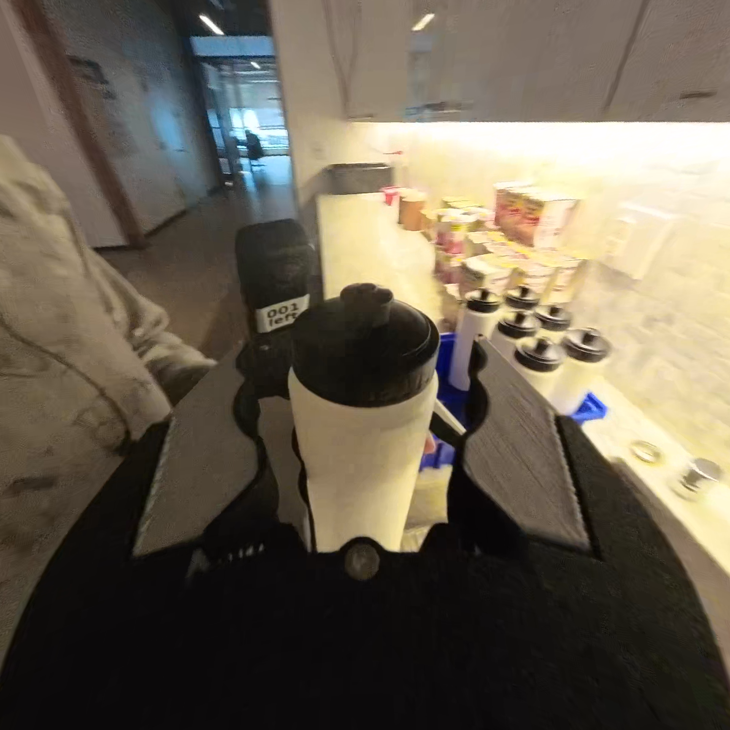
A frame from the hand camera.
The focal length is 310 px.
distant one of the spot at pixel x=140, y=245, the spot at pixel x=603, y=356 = the spot at pixel x=140, y=245
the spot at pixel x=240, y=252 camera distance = 17.3 centimetres
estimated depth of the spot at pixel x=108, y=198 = 383.0 centimetres
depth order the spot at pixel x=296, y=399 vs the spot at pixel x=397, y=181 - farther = the spot at pixel x=397, y=181
